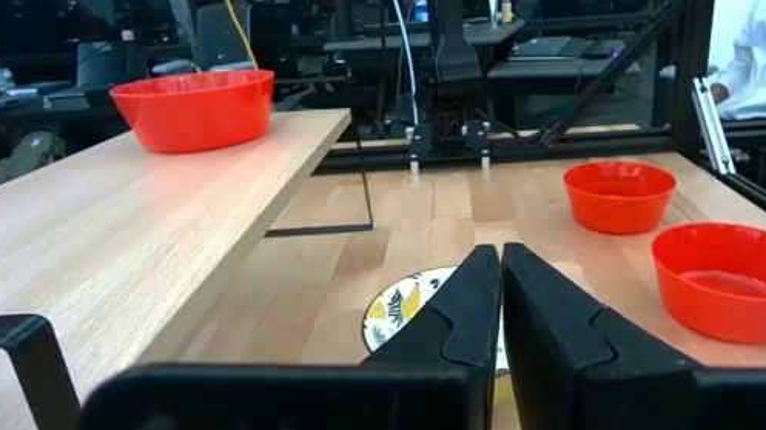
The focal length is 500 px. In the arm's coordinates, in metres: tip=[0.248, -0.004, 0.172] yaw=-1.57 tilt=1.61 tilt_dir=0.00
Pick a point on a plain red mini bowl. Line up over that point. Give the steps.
Plain red mini bowl: at (743, 278)
Spot straight below the gripper: below the image
Gap right in the image ≈ 0.229 m
Gap up in the image ≈ 0.284 m
Image right, in the arm's axes = (cos(yaw), sin(yaw)) = (cos(-1.57), sin(-1.57)) = (0.001, -1.000)
Image up, in the arm's axes = (-sin(yaw), cos(yaw)) = (1.000, 0.001)
Move = gap right · image right + gap up · image up = 0.229 · (0.001, -1.000) + 0.284 · (1.000, 0.001) = (0.284, -0.229) m
Target = tip + move = (0.248, -0.004) + (0.284, -0.229) = (0.532, -0.233) m
Length of the move = √(0.284² + (-0.229)²) = 0.365 m
Already lined up (within 0.02 m)? 0.365 ≥ 0.02, so no
